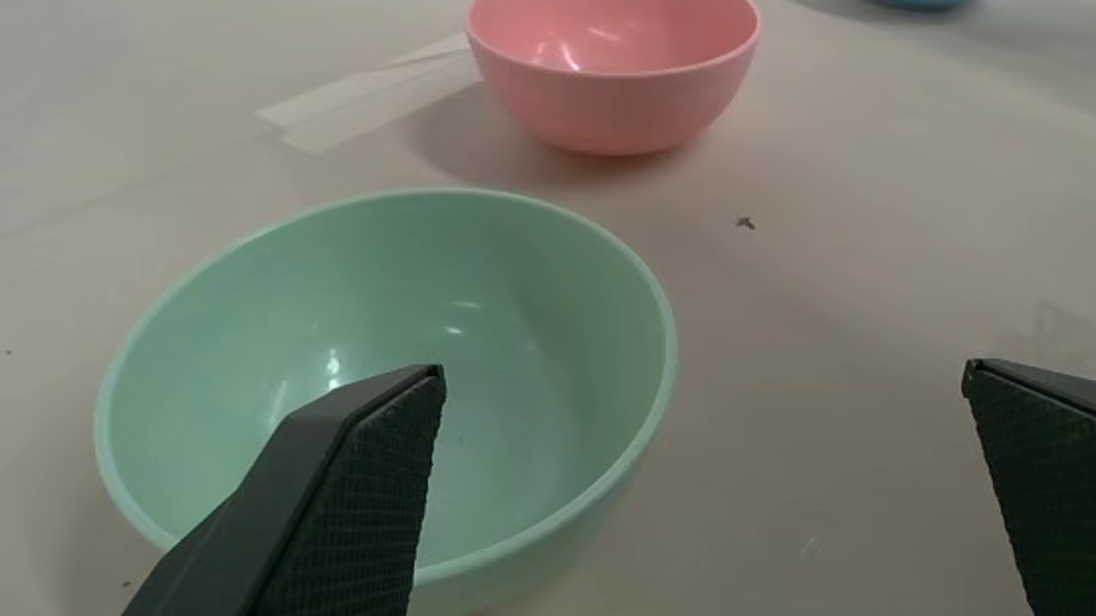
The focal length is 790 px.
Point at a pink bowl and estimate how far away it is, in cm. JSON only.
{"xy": [611, 52], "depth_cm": 40.6}
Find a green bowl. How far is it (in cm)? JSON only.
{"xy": [512, 403], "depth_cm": 22.9}
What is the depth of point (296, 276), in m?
0.228
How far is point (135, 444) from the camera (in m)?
0.177
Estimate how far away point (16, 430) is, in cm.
22.6
